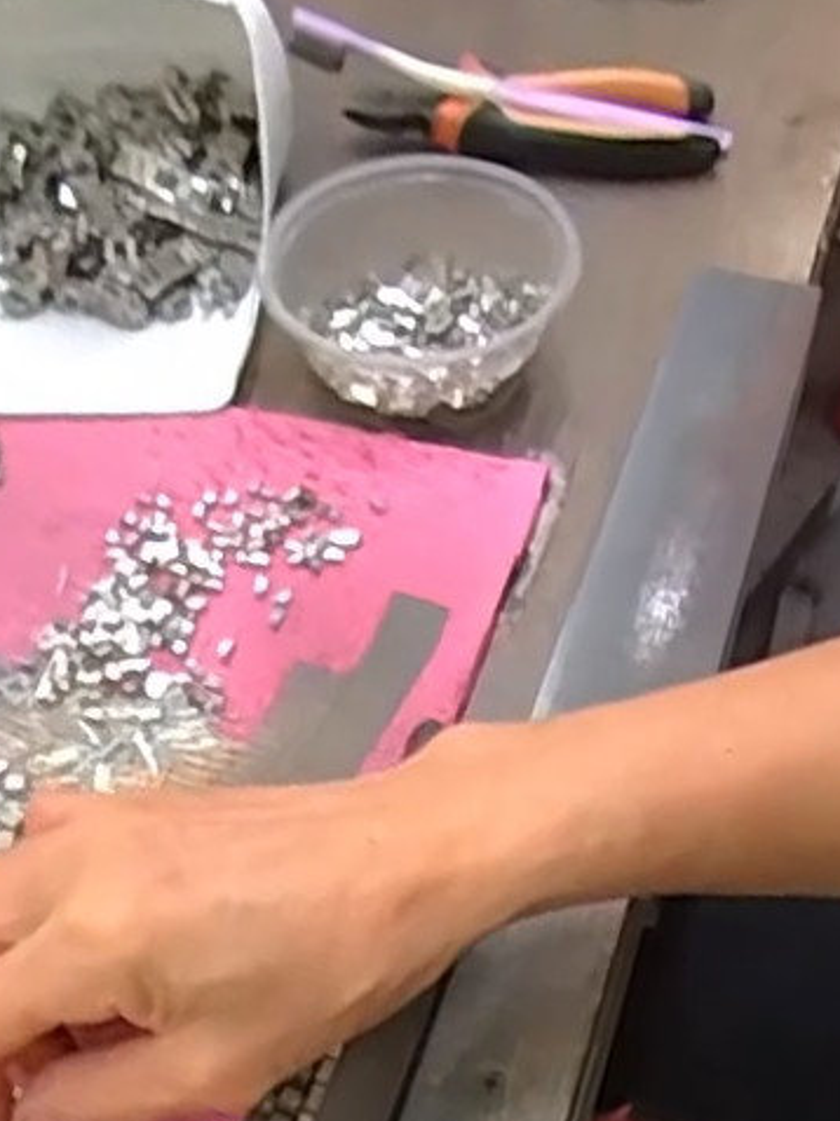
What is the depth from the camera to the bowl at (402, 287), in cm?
49.1
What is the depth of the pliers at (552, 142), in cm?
57.2
